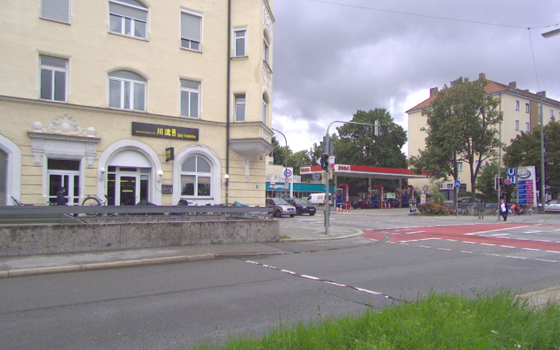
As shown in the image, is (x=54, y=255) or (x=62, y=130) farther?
(x=62, y=130)

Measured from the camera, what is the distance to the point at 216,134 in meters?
21.0

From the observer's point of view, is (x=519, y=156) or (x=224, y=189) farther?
(x=519, y=156)

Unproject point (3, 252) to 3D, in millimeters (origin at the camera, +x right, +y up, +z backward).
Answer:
(-6541, -1761, -8474)

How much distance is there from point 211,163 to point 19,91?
30.9 feet

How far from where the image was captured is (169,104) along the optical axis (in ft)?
63.9

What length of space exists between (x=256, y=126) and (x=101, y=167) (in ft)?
27.2

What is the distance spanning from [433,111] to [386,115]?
33812 mm

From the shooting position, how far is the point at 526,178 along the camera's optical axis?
4389cm

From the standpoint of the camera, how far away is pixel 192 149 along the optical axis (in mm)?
20121

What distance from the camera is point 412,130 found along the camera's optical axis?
2737 inches

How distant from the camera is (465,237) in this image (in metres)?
14.9

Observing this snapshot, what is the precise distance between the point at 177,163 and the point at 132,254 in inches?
434

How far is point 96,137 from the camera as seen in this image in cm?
1727

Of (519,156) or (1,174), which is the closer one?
(1,174)

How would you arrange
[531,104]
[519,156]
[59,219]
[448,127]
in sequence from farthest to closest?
[531,104]
[519,156]
[448,127]
[59,219]

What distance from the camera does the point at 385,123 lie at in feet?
246

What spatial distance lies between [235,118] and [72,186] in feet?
29.9

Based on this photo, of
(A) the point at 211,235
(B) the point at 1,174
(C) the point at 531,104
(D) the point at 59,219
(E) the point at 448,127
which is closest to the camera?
(D) the point at 59,219

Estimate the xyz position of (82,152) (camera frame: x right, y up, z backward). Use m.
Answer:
(-9.12, 1.01, -16.97)

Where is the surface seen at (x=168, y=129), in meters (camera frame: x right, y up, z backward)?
(-5.78, 2.28, -19.42)

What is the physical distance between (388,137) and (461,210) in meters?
42.6

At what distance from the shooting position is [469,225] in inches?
838
